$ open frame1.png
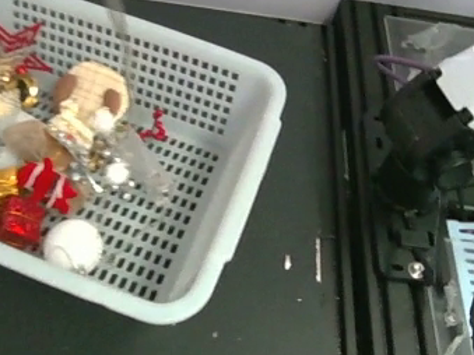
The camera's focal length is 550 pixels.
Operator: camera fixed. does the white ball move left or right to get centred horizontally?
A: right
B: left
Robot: A
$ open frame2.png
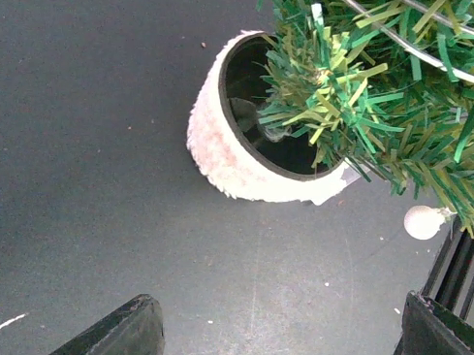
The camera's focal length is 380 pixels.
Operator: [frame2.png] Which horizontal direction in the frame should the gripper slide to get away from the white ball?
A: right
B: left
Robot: B
